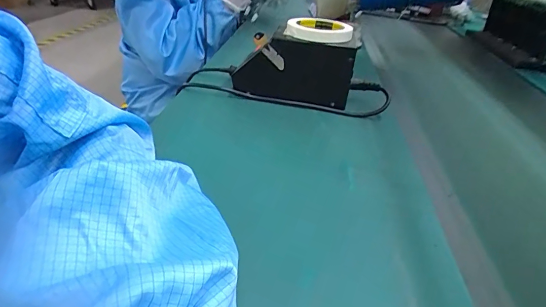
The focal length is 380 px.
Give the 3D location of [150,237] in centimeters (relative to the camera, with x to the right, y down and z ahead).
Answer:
(-8.1, 5.6, 24.8)

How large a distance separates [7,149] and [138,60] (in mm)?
880

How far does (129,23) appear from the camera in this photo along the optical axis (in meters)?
0.94

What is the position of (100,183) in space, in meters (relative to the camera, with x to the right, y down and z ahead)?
(-0.109, 0.019, 0.237)

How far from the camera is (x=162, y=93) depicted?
1104 mm

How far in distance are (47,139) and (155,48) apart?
2.377 ft

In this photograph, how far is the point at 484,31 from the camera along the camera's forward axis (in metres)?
1.21

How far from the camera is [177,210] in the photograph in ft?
0.96

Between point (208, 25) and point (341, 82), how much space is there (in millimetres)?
532

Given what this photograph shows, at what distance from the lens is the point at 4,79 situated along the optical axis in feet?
0.89

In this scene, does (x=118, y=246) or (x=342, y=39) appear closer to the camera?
(x=118, y=246)

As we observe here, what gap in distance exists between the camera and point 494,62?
3.426 feet

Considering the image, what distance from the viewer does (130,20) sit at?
93.5 cm

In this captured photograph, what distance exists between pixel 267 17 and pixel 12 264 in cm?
109.4

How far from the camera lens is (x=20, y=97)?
0.850ft

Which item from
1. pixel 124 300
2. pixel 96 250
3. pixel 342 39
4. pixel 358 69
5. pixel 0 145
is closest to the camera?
pixel 124 300

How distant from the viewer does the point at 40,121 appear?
266 mm

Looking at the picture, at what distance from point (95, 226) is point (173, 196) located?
0.08 metres

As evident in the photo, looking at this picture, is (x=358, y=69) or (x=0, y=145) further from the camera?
(x=358, y=69)

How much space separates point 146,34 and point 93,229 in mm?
804

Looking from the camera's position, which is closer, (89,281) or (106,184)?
(89,281)

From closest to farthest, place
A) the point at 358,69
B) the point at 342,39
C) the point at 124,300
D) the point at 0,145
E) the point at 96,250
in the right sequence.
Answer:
the point at 124,300 → the point at 96,250 → the point at 0,145 → the point at 342,39 → the point at 358,69

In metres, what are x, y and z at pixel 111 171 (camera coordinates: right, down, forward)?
(-0.104, 0.012, 0.243)
